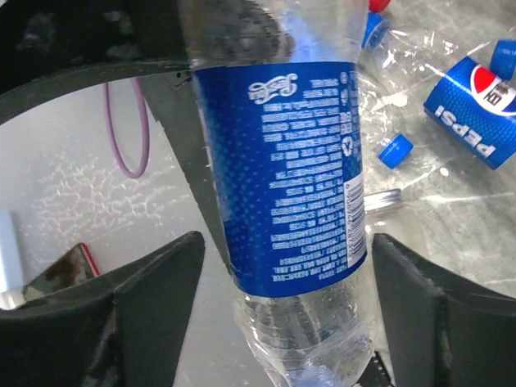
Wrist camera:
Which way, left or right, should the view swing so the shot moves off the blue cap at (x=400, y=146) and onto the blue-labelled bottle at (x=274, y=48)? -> Left
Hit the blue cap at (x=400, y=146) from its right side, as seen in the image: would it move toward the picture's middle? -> Yes
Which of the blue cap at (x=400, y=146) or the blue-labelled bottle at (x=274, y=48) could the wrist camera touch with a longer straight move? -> The blue cap
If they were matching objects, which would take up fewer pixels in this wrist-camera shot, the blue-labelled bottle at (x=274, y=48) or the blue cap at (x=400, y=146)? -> The blue cap
